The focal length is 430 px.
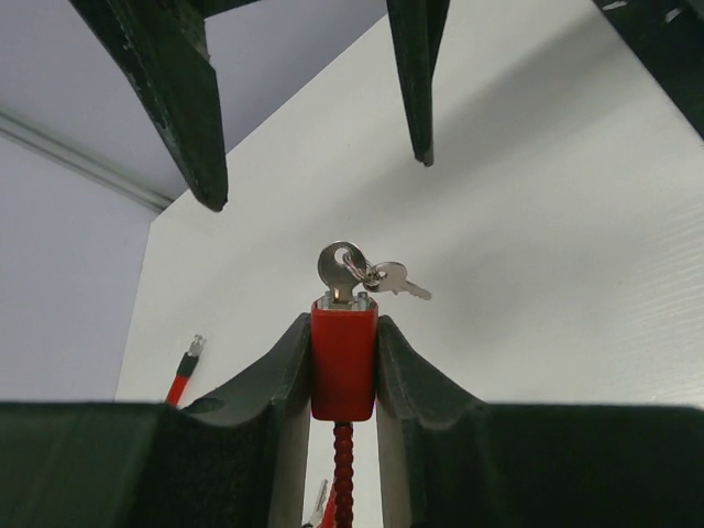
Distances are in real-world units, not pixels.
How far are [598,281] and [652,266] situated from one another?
0.088 ft

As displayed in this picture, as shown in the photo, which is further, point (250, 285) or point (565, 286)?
point (250, 285)

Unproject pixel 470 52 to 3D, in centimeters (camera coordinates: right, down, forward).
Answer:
(10.5, -19.8, 38.6)

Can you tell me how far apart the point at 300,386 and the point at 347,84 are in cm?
47.7

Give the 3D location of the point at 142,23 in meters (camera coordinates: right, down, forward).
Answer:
(-0.054, -0.063, 0.108)

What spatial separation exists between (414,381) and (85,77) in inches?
27.77

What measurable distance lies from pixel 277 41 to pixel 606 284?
0.53m

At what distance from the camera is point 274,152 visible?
56.5 centimetres

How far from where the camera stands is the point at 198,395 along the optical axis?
465 mm

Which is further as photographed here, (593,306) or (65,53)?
(65,53)

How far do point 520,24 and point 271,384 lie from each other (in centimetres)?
39.0

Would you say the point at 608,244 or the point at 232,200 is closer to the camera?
the point at 608,244

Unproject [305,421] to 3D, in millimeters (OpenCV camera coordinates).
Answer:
(-13, 40, 112)

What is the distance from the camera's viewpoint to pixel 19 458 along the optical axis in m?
0.03

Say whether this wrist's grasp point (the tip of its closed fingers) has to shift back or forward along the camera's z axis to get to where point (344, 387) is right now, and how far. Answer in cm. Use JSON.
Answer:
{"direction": "back", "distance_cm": 3.6}

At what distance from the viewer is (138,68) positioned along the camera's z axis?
11.3cm

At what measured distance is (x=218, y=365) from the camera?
1.516ft

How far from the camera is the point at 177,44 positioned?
0.12 m

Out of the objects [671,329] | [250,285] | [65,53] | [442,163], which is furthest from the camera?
[65,53]

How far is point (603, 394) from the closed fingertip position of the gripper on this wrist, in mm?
157

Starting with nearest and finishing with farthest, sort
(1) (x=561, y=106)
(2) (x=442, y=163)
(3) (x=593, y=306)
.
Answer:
(3) (x=593, y=306) → (1) (x=561, y=106) → (2) (x=442, y=163)

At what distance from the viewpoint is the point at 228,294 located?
505mm

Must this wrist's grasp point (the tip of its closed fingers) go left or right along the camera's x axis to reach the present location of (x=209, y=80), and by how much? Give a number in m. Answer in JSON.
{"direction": "left", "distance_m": 0.043}

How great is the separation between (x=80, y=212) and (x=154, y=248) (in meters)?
0.12

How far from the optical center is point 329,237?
0.42 meters

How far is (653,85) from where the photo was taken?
0.26m

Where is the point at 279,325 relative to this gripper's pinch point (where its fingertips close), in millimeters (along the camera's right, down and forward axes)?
(-69, 35, 268)
